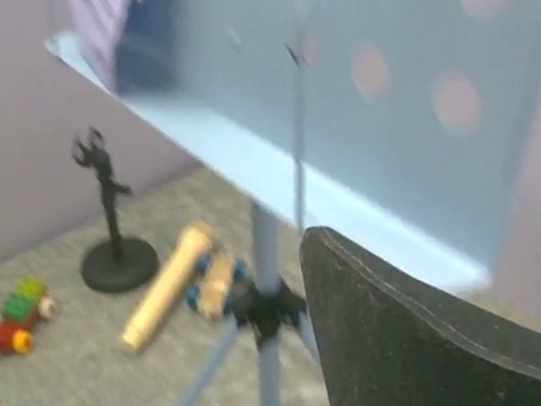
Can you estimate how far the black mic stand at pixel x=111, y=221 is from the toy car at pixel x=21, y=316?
That's roughly 0.177 meters.
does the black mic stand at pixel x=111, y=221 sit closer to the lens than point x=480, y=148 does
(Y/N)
N
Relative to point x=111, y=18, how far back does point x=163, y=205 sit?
Something like 0.672 meters.
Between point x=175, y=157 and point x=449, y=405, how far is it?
Estimated: 1.087 meters.
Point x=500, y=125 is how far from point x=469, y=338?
Roughly 0.156 meters.
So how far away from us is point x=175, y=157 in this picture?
The camera is 1.150 meters from point x=175, y=157.
